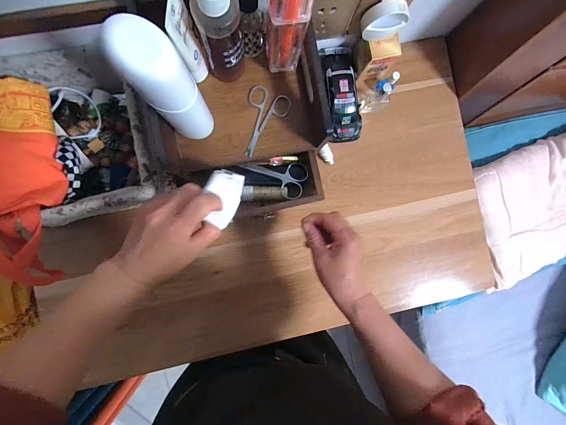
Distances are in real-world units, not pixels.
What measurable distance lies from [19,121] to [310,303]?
19.94 inches

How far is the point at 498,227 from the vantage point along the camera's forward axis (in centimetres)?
62.5

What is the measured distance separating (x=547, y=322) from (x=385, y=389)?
92.3 cm

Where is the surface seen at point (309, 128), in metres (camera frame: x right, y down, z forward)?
(0.033, -0.105, 0.349)

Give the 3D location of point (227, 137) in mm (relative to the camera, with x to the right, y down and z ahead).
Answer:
(-68, -91, 339)

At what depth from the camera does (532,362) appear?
0.86 metres

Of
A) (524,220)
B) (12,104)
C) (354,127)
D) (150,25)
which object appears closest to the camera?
(150,25)

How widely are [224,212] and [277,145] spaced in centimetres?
11.2

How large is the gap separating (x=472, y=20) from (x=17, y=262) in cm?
77.1

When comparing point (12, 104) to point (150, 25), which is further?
point (12, 104)

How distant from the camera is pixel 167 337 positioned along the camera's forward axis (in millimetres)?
489

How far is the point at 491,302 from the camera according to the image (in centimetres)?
81.4

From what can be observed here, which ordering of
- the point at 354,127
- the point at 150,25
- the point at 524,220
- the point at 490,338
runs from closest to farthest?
1. the point at 150,25
2. the point at 354,127
3. the point at 524,220
4. the point at 490,338

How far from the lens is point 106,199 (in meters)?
0.35

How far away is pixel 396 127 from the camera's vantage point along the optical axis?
530 mm

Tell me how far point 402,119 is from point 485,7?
0.649 ft

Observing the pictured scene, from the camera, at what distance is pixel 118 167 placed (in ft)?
1.46

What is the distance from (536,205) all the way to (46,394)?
3.079 feet

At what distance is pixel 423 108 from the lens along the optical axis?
0.53 m

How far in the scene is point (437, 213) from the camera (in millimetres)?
530

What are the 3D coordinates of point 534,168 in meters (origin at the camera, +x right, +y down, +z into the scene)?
(0.598, -0.105, 0.663)

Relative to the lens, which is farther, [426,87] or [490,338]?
[490,338]
